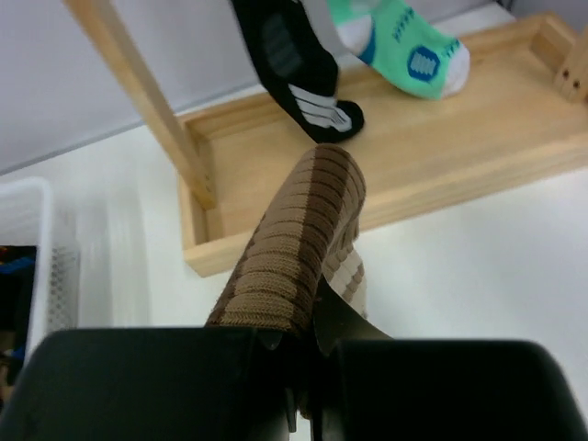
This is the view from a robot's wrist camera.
Pixel (103,114) is at a depth of 592 millimeters.
The brown ribbed sock at (294,248) sits 93 millimeters from the camera.
From the viewpoint of this photo, pixel (34,244) is 471 millimeters away.
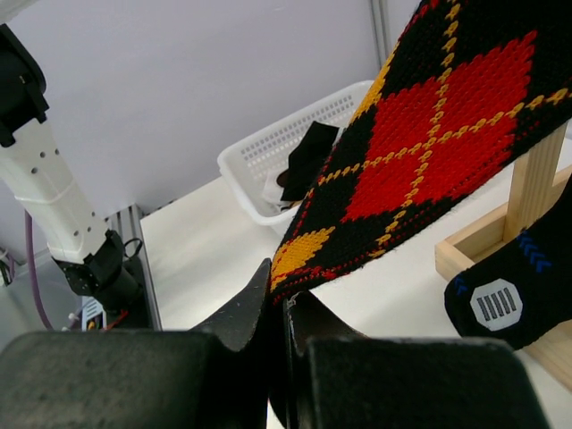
The white basket at (269,147) is at a depth of 684 millimeters.
Pixel (22,222) sits 747 millimeters from the camera.
From the viewpoint of this photo, pixel (382,323) is 429 millimeters away.
